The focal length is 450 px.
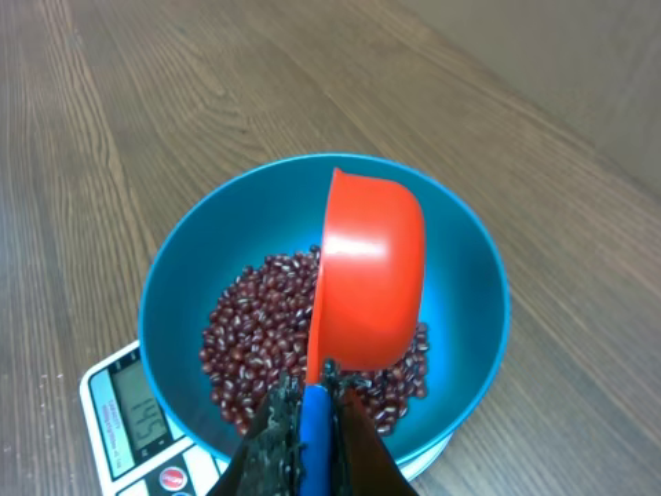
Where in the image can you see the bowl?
(475, 298)

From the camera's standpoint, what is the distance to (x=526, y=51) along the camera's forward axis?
1.363 feet

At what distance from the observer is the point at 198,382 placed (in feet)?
0.721

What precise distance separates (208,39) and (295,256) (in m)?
0.382

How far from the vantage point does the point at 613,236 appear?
336mm

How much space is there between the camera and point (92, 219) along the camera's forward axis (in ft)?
1.230

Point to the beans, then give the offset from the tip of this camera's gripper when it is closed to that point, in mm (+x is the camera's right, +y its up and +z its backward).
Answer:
(251, 331), offset (-41, -10, -143)

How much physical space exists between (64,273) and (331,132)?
25.6 cm

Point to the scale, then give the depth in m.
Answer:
(116,412), 0.262 m

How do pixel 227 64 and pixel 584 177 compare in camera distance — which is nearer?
pixel 584 177

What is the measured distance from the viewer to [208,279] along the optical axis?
0.825 ft

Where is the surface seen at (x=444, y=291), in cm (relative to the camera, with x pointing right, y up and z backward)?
(6.3, -2.4, -24.8)

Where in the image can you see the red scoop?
(364, 276)

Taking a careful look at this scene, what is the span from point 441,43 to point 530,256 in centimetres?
29.5

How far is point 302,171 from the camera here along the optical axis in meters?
0.256

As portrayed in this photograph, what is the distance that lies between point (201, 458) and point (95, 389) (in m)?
0.085

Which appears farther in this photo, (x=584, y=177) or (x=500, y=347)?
(x=584, y=177)

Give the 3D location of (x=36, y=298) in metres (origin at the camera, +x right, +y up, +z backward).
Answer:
(-0.221, -0.038, -0.332)

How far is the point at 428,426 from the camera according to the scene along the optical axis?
19.6cm

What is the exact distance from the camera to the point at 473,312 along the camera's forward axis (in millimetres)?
219

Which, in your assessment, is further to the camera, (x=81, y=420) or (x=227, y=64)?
(x=227, y=64)
